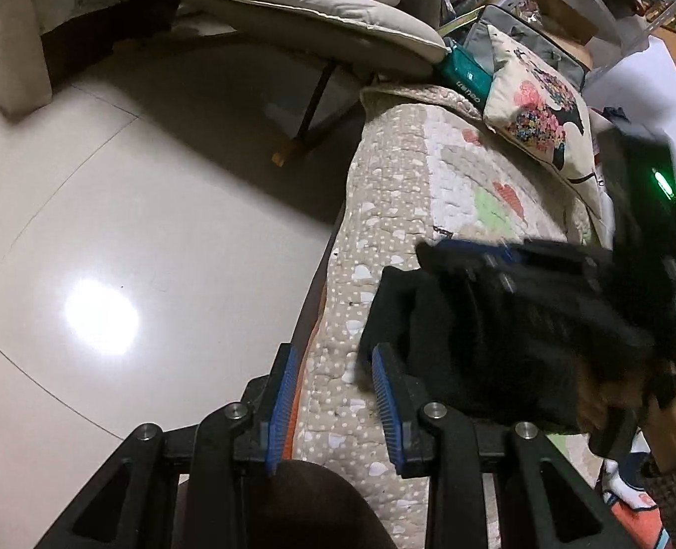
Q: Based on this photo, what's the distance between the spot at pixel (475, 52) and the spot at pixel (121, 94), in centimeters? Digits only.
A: 94.0
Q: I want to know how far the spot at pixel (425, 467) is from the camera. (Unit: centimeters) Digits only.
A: 6.3
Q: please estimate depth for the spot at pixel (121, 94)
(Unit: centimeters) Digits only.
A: 54.0
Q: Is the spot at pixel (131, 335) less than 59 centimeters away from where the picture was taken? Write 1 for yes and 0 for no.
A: 1
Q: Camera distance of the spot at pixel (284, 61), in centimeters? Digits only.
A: 94.7
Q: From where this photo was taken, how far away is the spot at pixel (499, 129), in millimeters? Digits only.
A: 445
